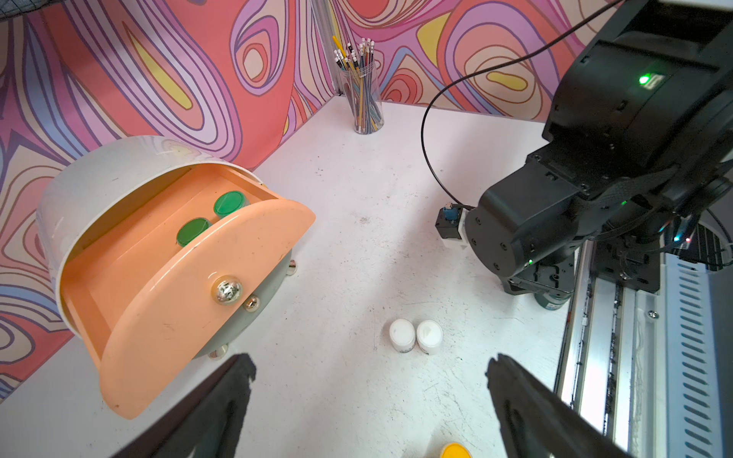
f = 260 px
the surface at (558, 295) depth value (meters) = 0.31
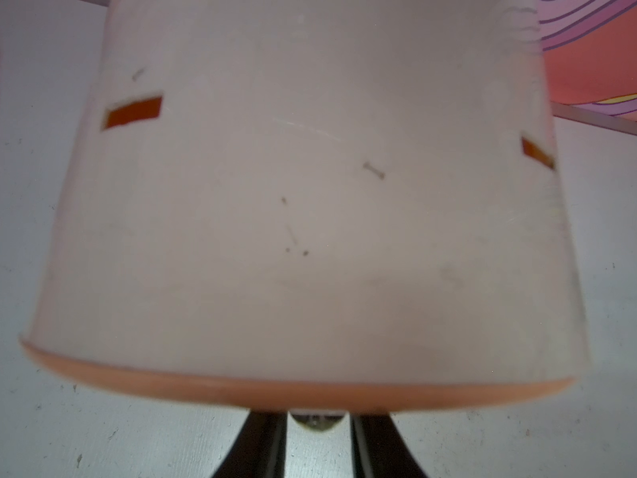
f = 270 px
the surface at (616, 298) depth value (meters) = 0.34
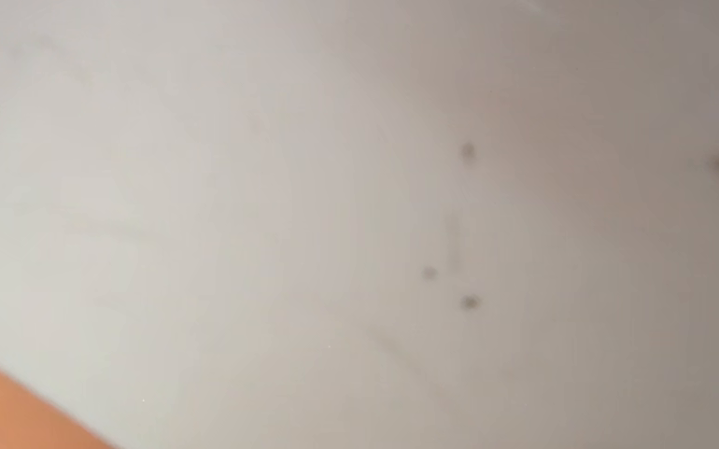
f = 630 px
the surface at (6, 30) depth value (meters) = 0.07
